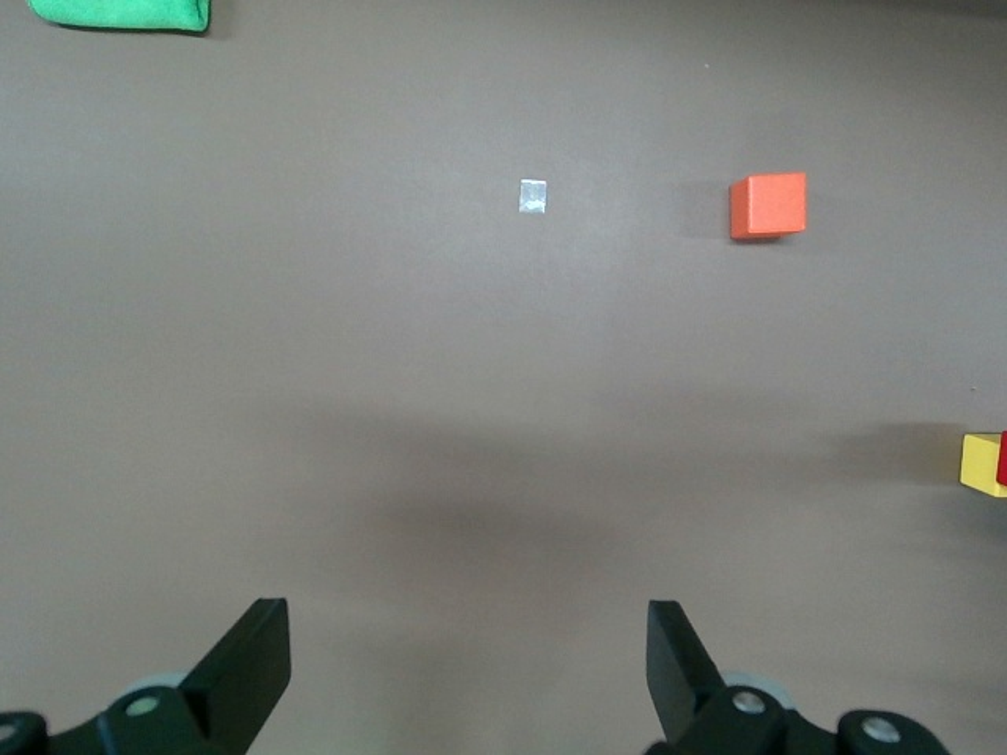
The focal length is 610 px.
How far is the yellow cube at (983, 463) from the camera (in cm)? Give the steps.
Physical size ≈ 5.3 cm
Edge pixels: (983, 434), (983, 491)
Apparent size = 491 − 434 = 57 px
Depth = focal length × physical size ÷ apparent size = 610 × 5.3 ÷ 57 = 56.7 cm
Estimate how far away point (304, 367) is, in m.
0.60
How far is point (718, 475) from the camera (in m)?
0.60
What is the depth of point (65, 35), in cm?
56.3
